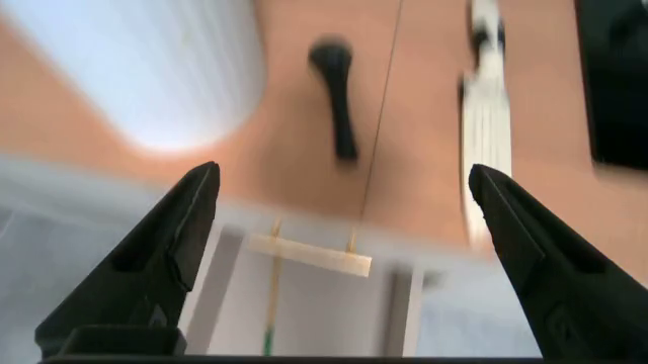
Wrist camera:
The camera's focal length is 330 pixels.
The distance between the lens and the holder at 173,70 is 0.22 m.
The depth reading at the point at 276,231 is 0.29 m.
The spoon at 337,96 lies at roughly 0.32 m from the camera.
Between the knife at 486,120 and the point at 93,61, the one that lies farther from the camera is the knife at 486,120.
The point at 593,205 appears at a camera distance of 0.29 m.
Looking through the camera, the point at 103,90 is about 0.23 m away.
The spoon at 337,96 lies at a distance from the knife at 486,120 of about 0.15 m.
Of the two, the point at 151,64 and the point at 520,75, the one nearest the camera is the point at 151,64.
